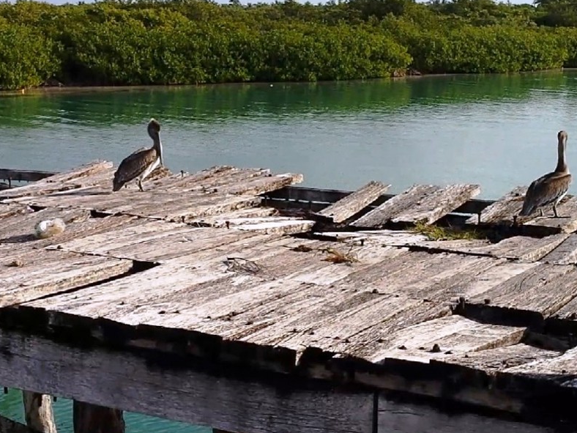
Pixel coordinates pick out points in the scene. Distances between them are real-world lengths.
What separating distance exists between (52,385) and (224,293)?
105cm

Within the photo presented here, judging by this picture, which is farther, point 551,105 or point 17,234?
point 551,105

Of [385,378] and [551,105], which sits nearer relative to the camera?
[385,378]

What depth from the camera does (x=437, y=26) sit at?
5593 cm

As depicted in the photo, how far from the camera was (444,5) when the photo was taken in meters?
75.7

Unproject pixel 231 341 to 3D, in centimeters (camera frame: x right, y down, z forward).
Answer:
(-27, 59, 509)

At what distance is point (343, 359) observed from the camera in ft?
16.0

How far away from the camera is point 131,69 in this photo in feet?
139

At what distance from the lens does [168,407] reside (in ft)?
18.1

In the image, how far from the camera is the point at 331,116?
114 feet

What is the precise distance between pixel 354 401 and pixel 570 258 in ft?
9.62

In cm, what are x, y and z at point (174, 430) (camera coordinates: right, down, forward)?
(-128, 241, 1218)

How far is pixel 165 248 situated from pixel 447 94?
1426 inches

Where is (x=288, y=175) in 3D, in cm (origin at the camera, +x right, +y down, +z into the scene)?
(0, -40, 1060)

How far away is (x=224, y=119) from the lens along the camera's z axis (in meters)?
33.8

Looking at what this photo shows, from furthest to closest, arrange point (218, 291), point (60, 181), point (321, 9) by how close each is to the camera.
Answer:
1. point (321, 9)
2. point (60, 181)
3. point (218, 291)

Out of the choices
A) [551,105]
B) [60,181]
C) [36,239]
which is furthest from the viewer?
[551,105]

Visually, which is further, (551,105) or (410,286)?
(551,105)

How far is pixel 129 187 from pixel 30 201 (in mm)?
1454

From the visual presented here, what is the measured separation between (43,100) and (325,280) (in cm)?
3326

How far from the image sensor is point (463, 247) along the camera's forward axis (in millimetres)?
7620

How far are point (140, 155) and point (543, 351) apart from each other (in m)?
6.19

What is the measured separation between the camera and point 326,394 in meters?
5.04
